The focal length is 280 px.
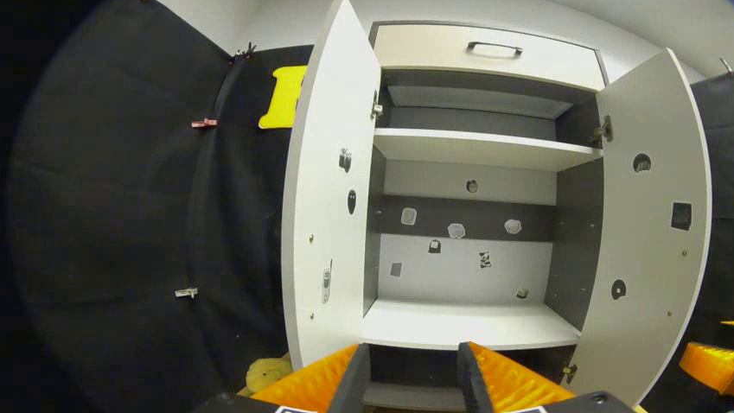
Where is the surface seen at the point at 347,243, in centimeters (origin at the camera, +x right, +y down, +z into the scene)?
(-2.7, 5.7, 37.7)

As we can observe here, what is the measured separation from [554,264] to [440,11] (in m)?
1.076

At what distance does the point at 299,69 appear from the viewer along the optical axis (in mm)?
866

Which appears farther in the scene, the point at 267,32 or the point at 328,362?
the point at 267,32

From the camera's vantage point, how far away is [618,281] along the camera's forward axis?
0.283 m

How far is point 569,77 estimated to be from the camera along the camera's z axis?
0.367 meters

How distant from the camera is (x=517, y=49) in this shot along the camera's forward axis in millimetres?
390

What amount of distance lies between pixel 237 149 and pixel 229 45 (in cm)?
63.8

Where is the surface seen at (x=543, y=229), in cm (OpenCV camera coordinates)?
(45.6, 6.6, 61.2)

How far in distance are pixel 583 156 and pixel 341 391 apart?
0.570 m

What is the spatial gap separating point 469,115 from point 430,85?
0.188m

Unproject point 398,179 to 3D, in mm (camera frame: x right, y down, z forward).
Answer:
(78, -77, 681)

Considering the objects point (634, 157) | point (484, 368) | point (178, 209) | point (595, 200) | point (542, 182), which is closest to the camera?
point (484, 368)

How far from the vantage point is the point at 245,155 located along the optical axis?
2.832ft

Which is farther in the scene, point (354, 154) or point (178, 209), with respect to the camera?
point (178, 209)

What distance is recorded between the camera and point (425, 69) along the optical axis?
1.481 ft

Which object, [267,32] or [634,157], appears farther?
[267,32]

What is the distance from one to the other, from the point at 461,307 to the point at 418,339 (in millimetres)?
207

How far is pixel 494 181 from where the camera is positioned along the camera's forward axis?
25.25 inches

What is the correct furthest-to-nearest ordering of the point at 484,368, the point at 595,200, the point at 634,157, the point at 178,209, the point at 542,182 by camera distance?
the point at 178,209 > the point at 542,182 > the point at 595,200 > the point at 634,157 > the point at 484,368

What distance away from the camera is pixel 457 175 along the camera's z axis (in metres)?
0.657

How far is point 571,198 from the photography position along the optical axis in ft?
1.640

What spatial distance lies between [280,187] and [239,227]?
0.209 m
